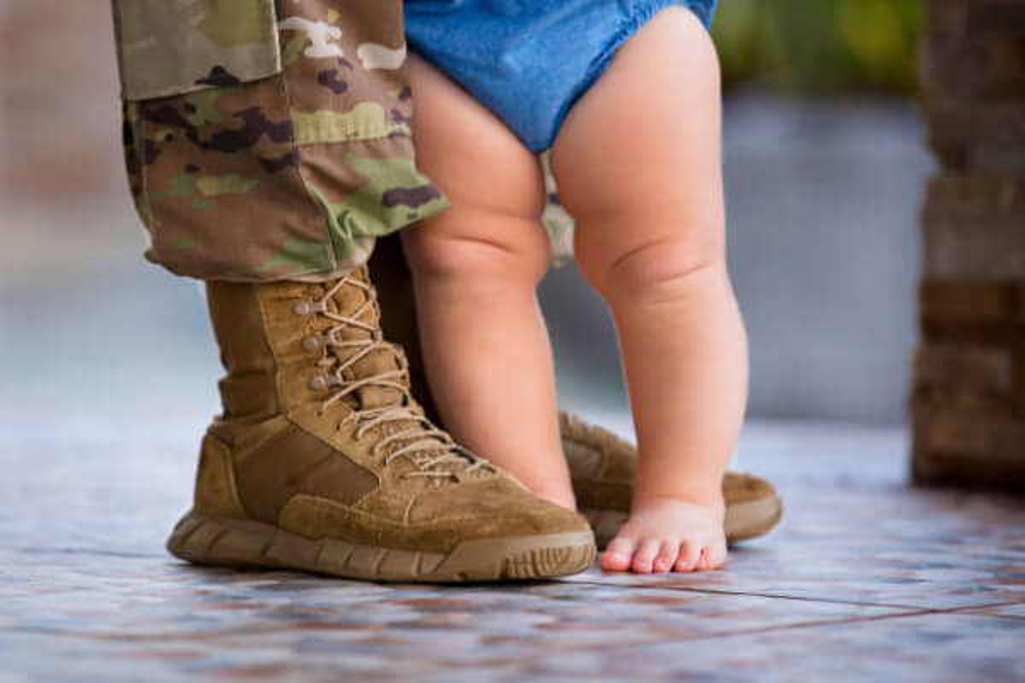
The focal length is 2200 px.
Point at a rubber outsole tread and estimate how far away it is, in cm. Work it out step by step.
Position in the image: (376, 560)
Edges: (168, 543), (588, 564)
Size in the image = sqrt((588 - 168)^2 + (564 - 543)^2) = 421 px
Actual size: about 28.5 cm
Distance from the camera = focal length * actual size / size in the image = 2200 * 28.5 / 421 = 148.9 cm
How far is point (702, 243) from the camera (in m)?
1.665
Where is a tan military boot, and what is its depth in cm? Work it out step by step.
Position in the image: (349, 456)
Edges: (212, 320), (574, 572)
Size in the image = sqrt((574 - 212)^2 + (572 - 320)^2) = 441 px
Actual size: about 31.5 cm
Distance from the camera = focal length * actual size / size in the image = 2200 * 31.5 / 441 = 157.1 cm
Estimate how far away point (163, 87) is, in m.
1.576
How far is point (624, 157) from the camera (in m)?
1.640
